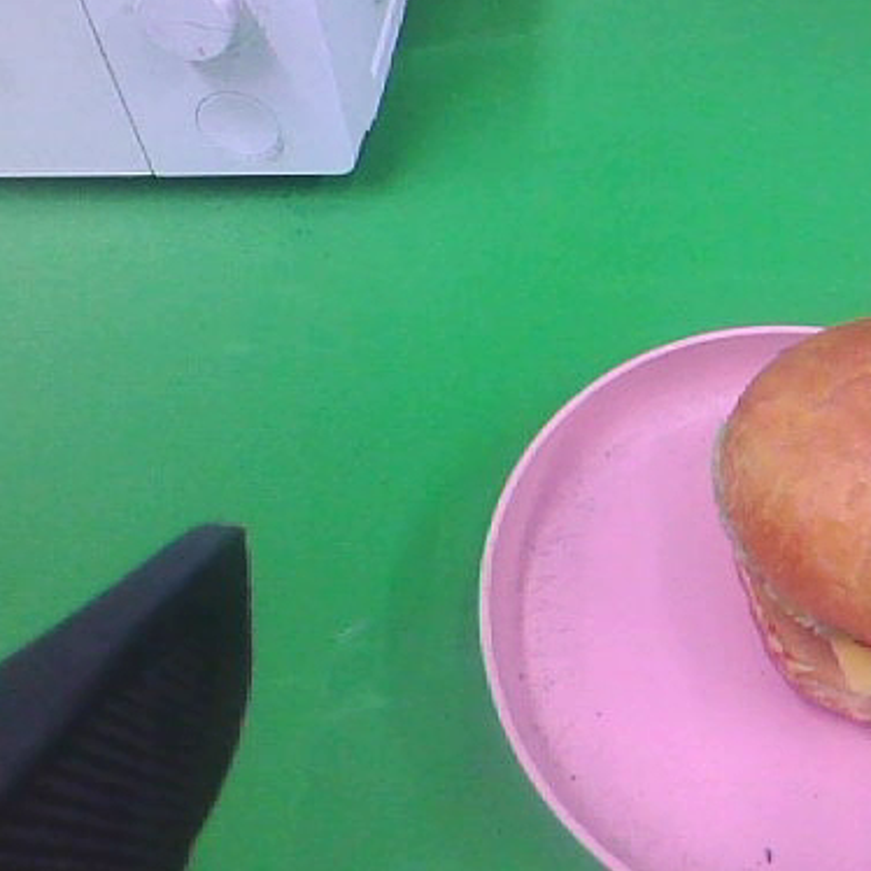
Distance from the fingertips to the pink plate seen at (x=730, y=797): twenty-five centimetres.
